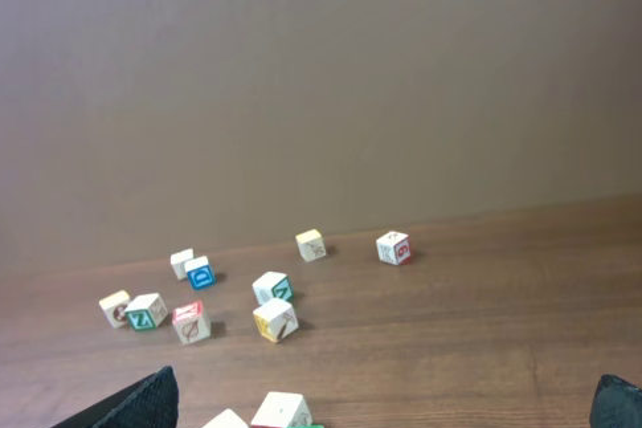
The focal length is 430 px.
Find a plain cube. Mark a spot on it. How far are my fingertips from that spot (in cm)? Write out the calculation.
Where the fingertips would meet: at (384, 395), depth ≈ 9.5 cm
Plain cube: at (114, 304), depth ≈ 51.5 cm
Forward = object depth − fingertip depth = 51.5 − 9.5 = 42.0 cm
Right of the fingertips ≈ -32.7 cm
Down from the fingertips ≈ 4.5 cm
Distance = √(forward² + right² + down²) = √(42.0² + (-32.7)² + 4.5²) = 53.4 cm
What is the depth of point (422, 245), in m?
0.562
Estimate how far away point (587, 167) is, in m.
0.582
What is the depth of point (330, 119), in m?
0.581
